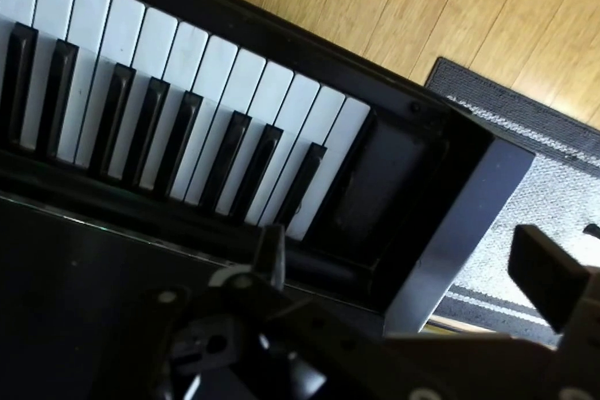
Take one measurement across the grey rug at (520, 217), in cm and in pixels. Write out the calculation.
Real size ≈ 77.6 cm
Endpoints: (471, 323), (568, 118)
Size in the image = √((568 − 471)² + (323 − 118)²) = 227 px
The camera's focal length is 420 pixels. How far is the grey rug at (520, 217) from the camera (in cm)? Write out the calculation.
Distance from the camera = focal length × real size ÷ size in the image = 420 × 77.6 ÷ 227 = 143.6 cm
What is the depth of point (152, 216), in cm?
35.6
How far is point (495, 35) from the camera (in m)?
1.125
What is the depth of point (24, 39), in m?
0.312
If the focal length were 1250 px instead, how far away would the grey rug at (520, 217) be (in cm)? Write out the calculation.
Distance from the camera = focal length × real size ÷ size in the image = 1250 × 77.6 ÷ 227 = 427.3 cm
